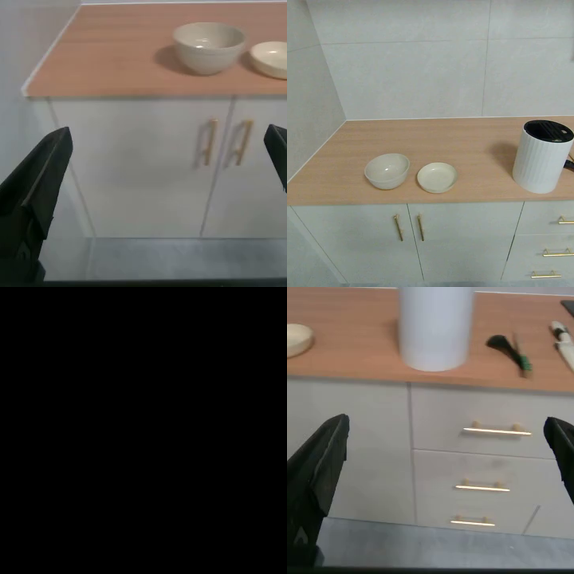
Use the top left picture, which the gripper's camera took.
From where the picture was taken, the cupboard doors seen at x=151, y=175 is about 714 mm away.
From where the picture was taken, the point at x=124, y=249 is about 1072 mm away.
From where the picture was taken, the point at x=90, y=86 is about 499 mm away.
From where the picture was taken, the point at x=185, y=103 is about 531 mm away.
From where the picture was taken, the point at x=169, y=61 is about 586 mm away.
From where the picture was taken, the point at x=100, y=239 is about 1101 mm away.
